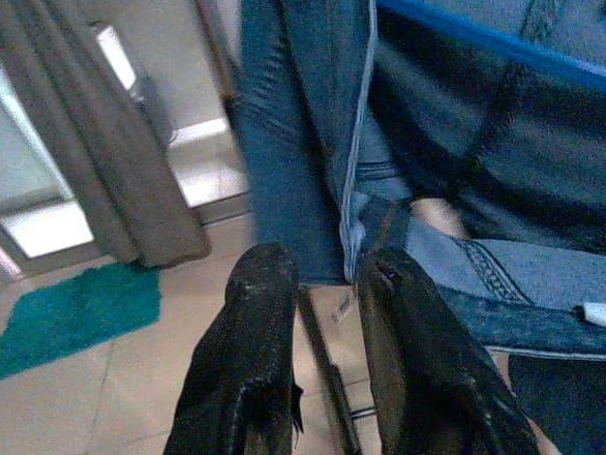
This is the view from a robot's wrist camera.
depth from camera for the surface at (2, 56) 917 millimeters
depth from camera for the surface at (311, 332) 573 millimeters
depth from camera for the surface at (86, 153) 1035 millimeters
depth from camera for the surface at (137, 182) 1085 millimeters
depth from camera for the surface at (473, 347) 66 millimeters
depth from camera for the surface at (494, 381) 60 millimeters
